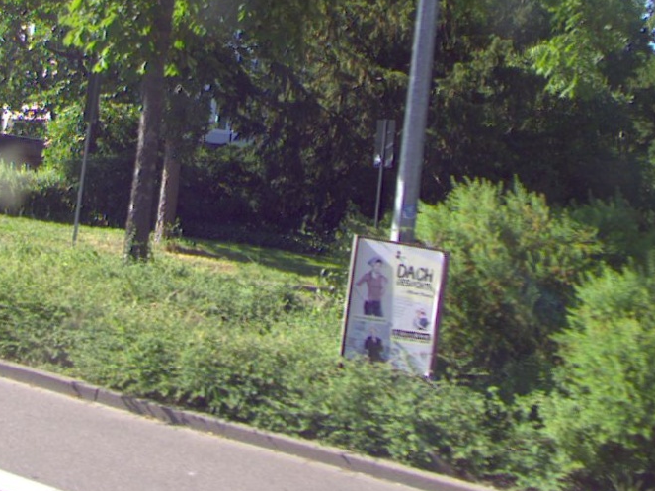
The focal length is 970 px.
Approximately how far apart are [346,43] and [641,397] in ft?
69.9

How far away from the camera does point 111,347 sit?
7208mm

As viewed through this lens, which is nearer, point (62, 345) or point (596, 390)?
point (596, 390)

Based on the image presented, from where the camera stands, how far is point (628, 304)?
6500 mm

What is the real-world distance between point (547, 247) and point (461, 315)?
88 centimetres

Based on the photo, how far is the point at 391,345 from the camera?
7.19m

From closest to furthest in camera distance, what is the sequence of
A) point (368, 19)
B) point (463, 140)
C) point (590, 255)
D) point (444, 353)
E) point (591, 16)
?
point (444, 353), point (590, 255), point (591, 16), point (463, 140), point (368, 19)

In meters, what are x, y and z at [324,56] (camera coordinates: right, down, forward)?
(-0.12, -4.72, 25.65)

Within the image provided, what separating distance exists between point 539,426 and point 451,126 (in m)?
16.3

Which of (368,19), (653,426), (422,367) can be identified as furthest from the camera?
(368,19)

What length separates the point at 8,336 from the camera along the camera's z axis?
748 cm

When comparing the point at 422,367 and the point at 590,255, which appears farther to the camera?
the point at 590,255

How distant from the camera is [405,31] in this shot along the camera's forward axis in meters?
24.2

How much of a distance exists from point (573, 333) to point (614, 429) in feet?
2.17

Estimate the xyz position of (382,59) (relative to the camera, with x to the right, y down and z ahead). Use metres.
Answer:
(1.42, -4.91, 27.43)

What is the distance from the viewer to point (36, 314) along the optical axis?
302 inches

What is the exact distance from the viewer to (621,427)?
6.27 meters

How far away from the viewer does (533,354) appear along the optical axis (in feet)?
26.9

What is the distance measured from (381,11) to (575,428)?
20823 millimetres

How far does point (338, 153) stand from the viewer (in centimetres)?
2473

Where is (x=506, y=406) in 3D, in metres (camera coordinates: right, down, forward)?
(1.11, 1.00, 6.82)

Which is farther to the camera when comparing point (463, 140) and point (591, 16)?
point (463, 140)

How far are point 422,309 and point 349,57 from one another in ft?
56.9
